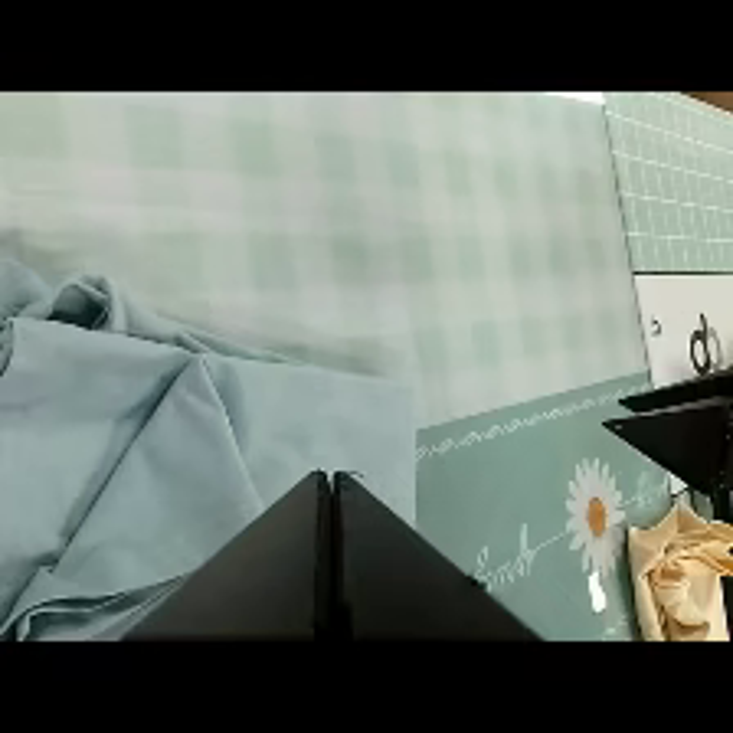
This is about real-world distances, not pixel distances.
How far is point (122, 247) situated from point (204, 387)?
0.10 m

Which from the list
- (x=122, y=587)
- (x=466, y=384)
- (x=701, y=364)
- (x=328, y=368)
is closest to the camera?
(x=122, y=587)

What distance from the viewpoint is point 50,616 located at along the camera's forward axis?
39.6cm

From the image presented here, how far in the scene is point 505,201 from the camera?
740 mm

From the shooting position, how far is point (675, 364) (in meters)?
0.95

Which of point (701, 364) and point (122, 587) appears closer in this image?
point (122, 587)

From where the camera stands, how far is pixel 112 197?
450 millimetres

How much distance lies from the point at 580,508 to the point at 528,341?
0.564ft

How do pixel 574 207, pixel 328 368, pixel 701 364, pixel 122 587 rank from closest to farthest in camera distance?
pixel 122 587 → pixel 328 368 → pixel 574 207 → pixel 701 364

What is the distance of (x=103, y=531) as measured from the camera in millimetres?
421

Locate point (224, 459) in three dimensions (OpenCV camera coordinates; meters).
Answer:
(-0.072, 0.049, 0.481)

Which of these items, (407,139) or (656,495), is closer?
(407,139)

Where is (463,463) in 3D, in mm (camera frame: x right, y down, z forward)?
(99, 69, 644)

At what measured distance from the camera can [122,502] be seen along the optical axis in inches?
16.96

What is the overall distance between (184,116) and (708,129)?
3.031 ft

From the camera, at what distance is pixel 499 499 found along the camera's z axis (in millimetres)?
672

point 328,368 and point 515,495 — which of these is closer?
point 328,368

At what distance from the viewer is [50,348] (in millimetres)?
414

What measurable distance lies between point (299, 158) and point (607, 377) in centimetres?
44.3

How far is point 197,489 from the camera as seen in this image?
1.526 ft

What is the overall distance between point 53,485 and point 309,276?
230mm

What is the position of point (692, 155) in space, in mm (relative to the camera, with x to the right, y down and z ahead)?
(482, -308, 1081)

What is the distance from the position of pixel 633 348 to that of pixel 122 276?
0.63 meters
